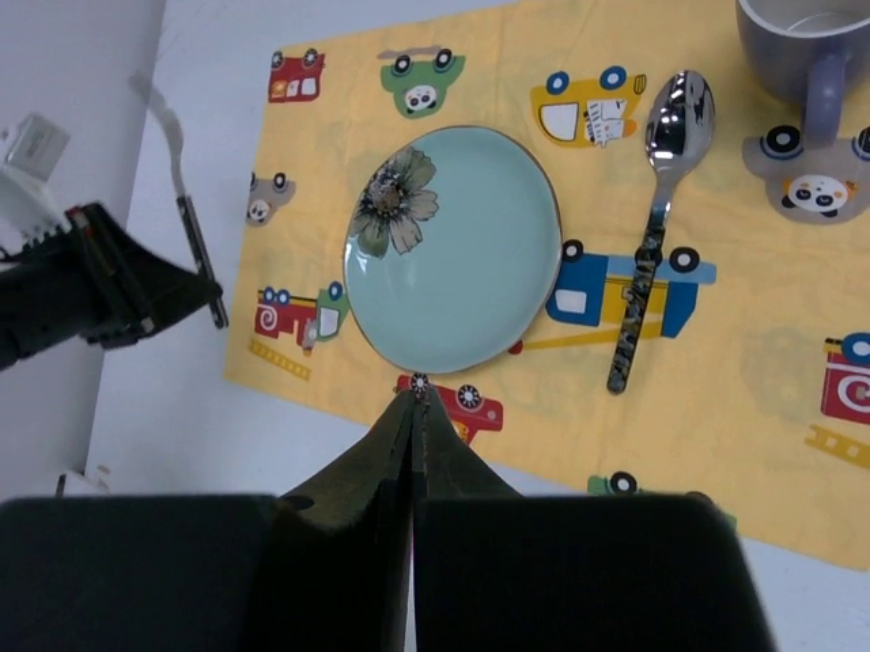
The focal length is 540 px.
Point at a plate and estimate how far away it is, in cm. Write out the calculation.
Pixel: (454, 243)
Opposite edges: (452, 128), (452, 371)
Apparent size = 371 − 128 = 243 px
Physical size ≈ 19.5 cm
Depth = focal length × physical size / apparent size = 540 × 19.5 / 243 = 43.3 cm
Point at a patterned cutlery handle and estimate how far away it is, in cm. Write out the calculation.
Pixel: (647, 257)
Opposite edges: (614, 393), (656, 225)
Apparent size = √((656 − 614)² + (393 − 225)²) = 173 px
Physical size ≈ 11.6 cm
Depth = focal length × physical size / apparent size = 540 × 11.6 / 173 = 36.2 cm
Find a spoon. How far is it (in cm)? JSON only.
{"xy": [681, 121], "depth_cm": 33.8}
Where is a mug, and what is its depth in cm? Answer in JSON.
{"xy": [805, 46], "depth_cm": 24.7}
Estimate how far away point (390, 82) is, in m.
0.491
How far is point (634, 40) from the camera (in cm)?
37.9
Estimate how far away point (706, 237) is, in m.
0.345
